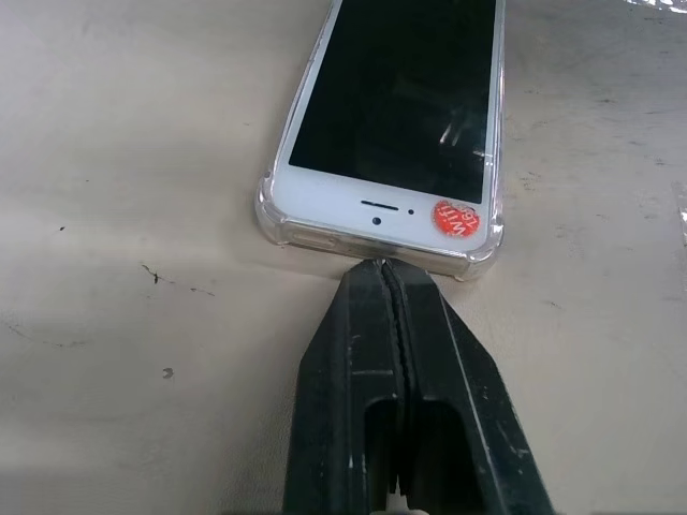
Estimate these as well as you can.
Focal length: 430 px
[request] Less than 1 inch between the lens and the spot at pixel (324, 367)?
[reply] No
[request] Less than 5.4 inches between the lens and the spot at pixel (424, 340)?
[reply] Yes
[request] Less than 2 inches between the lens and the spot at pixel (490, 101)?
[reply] No
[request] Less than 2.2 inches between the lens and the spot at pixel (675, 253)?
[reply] No
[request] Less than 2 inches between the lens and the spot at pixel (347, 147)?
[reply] No
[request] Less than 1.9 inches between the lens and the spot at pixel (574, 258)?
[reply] No
